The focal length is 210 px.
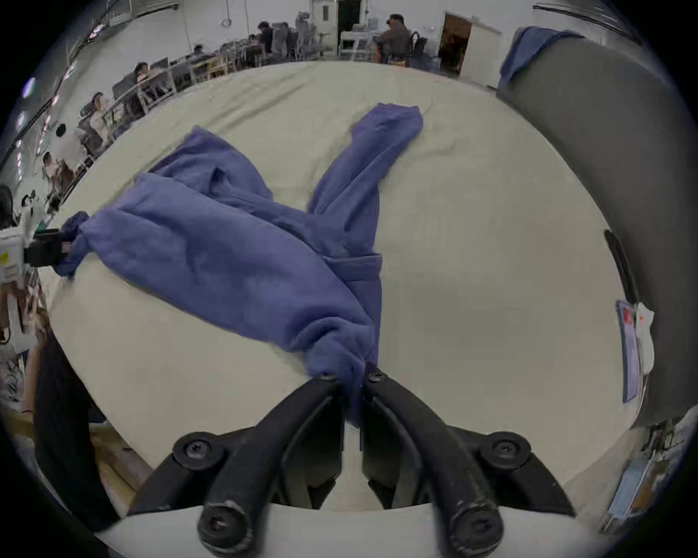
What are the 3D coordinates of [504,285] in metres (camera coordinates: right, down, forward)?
(0.137, 0.006, 0.155)

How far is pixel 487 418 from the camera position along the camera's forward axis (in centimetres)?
11.1

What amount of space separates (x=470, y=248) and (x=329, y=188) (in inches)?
5.78

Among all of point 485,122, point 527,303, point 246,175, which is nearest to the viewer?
point 527,303

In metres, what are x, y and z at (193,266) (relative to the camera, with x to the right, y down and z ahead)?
(-0.120, -0.009, 0.136)

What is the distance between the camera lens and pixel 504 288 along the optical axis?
153 millimetres

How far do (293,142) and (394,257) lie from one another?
8.32 inches

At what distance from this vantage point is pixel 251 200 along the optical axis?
19.1 cm

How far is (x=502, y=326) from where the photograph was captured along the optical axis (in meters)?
0.14

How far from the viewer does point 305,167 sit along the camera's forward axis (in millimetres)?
214

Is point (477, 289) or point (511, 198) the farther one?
point (511, 198)

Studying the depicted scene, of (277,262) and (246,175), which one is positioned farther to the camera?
(246,175)

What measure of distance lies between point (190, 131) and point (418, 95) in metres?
0.54

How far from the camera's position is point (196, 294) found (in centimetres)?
13.4

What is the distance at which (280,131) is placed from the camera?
25.6cm

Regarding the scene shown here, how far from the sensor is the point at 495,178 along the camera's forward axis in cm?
22.6

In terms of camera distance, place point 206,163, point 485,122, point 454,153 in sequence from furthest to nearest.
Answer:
point 485,122 > point 454,153 > point 206,163

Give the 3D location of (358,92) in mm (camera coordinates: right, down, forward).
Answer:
(21, -420, 357)

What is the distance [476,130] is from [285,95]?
419 mm

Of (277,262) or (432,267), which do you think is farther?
(432,267)

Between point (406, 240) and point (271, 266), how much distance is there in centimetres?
11.0

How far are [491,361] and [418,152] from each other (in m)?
0.25

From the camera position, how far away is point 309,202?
0.20 m
